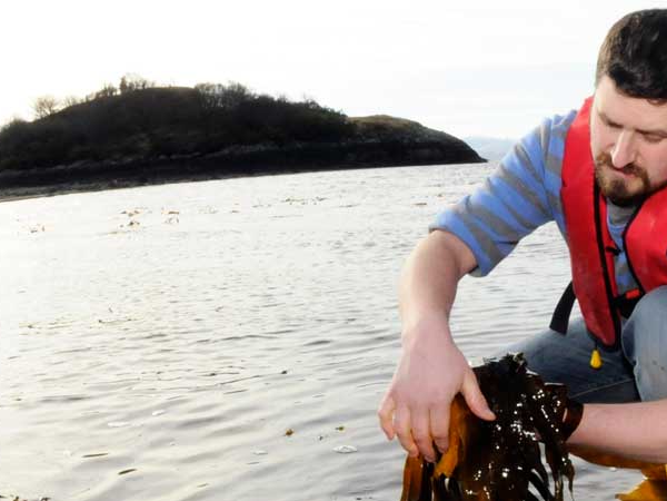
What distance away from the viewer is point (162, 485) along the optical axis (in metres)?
5.04

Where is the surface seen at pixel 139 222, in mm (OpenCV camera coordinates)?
(-4106, -612, 24609)

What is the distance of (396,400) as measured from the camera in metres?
2.41

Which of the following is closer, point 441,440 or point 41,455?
point 441,440

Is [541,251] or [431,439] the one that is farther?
[541,251]

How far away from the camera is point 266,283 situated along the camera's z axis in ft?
40.2

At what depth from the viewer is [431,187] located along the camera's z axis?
121 feet

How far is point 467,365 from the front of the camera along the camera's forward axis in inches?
95.4

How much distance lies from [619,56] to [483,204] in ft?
2.53

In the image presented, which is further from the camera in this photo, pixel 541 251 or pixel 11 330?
pixel 541 251

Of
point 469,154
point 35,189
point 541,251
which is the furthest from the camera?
point 469,154

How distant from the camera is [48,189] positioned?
158ft

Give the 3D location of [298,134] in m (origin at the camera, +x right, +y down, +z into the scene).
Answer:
(-1.96, -6.99, 67.01)

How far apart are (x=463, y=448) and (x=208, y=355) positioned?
569 centimetres

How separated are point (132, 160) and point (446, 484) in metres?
58.0

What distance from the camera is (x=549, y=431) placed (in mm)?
2479

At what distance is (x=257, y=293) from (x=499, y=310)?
2964mm

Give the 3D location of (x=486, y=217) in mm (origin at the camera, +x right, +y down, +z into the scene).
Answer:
(477, -102, 3379)

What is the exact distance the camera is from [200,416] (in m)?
6.20

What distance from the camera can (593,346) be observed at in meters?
3.65

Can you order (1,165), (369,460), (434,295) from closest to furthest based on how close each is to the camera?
(434,295) < (369,460) < (1,165)

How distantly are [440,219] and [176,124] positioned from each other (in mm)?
65962

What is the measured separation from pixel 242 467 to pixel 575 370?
83.0 inches
